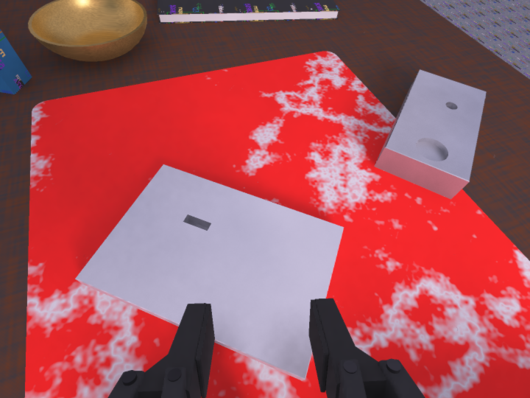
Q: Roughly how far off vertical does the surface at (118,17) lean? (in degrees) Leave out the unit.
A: 45
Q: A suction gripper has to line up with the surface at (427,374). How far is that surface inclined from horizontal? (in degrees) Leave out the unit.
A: 0
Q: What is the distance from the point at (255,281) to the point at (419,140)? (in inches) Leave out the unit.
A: 7.0
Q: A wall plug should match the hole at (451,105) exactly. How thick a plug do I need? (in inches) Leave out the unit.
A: 0.4
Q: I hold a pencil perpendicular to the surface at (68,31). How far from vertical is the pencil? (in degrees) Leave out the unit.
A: 37
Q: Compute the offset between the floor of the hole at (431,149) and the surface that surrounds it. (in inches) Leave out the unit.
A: 0.2
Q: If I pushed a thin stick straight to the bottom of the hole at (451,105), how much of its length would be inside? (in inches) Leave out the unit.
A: 0.2
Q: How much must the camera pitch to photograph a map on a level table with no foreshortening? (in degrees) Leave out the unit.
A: 34
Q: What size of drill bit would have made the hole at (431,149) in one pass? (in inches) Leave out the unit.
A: 1.0
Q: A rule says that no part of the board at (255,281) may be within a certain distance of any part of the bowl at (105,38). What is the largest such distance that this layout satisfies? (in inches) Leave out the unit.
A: 5.9
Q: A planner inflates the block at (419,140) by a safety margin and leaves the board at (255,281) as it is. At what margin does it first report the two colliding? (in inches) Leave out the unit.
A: 3.0
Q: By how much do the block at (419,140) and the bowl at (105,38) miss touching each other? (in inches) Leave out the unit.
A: 10.4
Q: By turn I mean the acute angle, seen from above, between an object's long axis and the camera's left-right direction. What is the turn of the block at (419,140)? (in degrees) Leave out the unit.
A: 61
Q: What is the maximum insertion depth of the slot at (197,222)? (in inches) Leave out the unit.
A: 0.4
